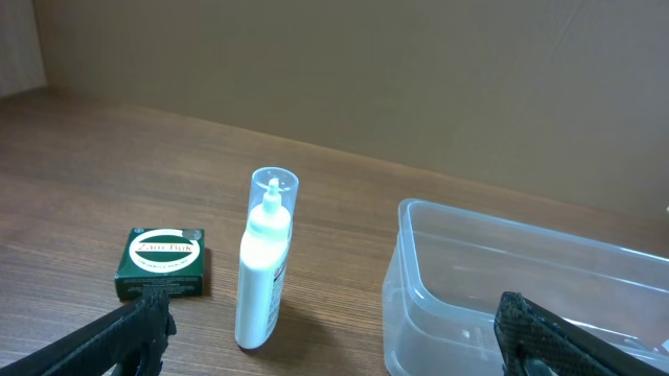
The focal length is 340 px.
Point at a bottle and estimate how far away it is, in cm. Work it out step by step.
Position in the image: (264, 260)
Endpoints: (239, 254), (286, 262)
Apparent span = √((286 - 239)² + (262 - 254)²) = 48 px
Real span ≈ 3.0 cm
Depth = focal length · real span / apparent span = 340 · 3.0 / 48 = 21.2 cm
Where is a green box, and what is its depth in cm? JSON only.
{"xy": [162, 264], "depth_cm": 27.7}
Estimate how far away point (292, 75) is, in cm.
55.4
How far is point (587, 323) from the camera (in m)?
0.35
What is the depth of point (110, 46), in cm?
55.1
